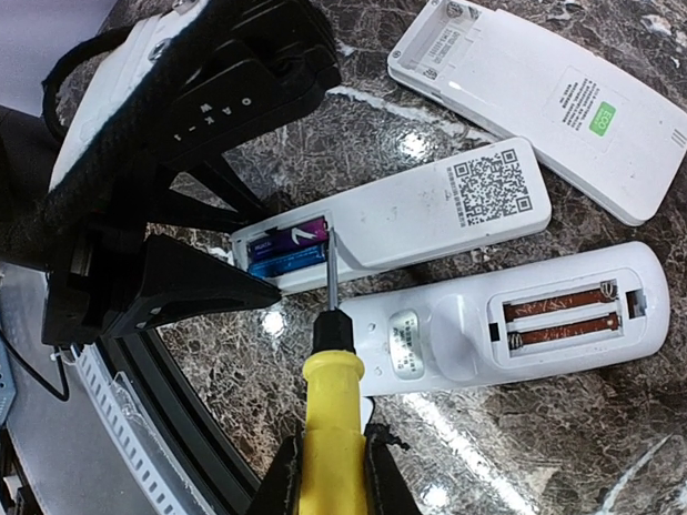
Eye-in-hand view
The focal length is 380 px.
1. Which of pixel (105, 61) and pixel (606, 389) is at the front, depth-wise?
Pixel (105, 61)
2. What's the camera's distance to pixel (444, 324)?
5.5 inches
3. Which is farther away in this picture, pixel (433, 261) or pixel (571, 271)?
Pixel (433, 261)
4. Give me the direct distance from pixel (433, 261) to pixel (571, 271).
2.4 inches
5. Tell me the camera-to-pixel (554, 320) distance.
4.9 inches
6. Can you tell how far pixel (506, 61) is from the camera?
5.4 inches
